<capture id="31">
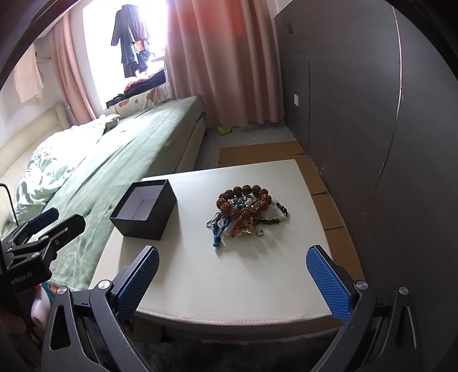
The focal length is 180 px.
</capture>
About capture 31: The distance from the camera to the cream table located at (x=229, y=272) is 9.7 inches.
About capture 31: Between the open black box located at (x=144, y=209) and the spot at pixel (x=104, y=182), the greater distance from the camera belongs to the spot at pixel (x=104, y=182).
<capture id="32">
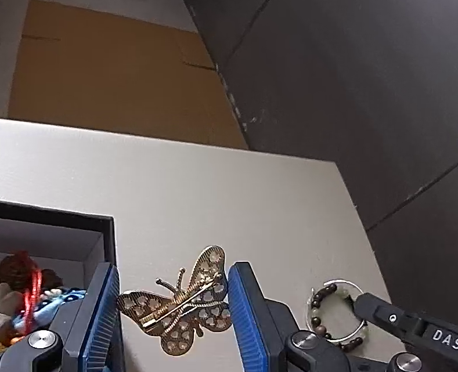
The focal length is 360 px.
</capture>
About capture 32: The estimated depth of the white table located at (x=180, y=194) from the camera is 10.7 inches.
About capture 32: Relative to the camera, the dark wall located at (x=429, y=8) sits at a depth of 23.5 inches.
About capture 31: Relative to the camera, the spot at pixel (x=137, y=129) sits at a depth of 39.4 inches.
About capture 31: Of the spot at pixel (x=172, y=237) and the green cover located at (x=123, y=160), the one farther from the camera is the green cover located at (x=123, y=160).
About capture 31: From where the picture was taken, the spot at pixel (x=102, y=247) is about 12.2 inches away.
